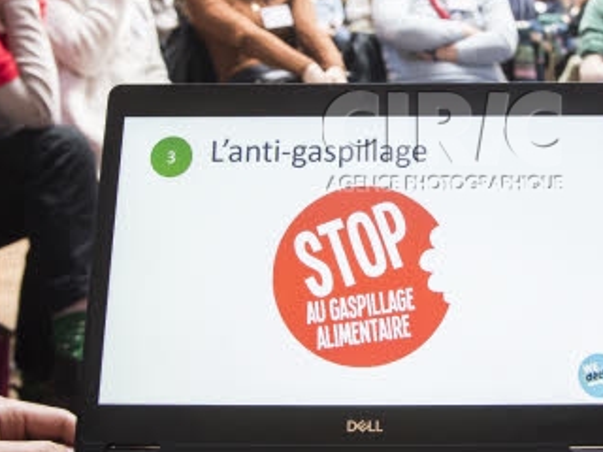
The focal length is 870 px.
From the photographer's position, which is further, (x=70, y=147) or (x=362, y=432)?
(x=70, y=147)

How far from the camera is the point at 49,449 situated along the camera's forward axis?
0.67m

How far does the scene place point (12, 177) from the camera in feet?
5.94

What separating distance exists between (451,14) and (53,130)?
1449mm

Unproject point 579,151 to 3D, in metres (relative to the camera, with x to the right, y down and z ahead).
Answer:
(0.22, -0.06, 0.66)

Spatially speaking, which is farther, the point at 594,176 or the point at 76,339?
the point at 76,339

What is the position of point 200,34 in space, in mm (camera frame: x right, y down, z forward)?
(-305, -587, 2708)

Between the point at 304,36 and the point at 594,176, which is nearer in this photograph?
the point at 594,176

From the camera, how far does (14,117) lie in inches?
71.9

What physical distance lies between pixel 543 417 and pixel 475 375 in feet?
0.18

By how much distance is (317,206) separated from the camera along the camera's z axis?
69 cm

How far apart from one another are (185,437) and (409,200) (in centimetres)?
24

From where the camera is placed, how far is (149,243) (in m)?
0.70

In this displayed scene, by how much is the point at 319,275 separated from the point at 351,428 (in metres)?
0.11

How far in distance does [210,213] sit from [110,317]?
10cm

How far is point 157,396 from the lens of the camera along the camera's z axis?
2.19ft

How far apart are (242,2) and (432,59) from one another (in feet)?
2.04

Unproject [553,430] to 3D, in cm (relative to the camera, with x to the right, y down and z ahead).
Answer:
(18, 15, 62)

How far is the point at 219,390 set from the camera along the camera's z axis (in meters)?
0.67

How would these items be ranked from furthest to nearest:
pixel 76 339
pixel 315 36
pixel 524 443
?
pixel 315 36, pixel 76 339, pixel 524 443

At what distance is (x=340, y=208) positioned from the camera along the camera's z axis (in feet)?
2.26

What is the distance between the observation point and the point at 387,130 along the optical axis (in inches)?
27.0

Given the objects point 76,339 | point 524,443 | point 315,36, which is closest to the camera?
point 524,443
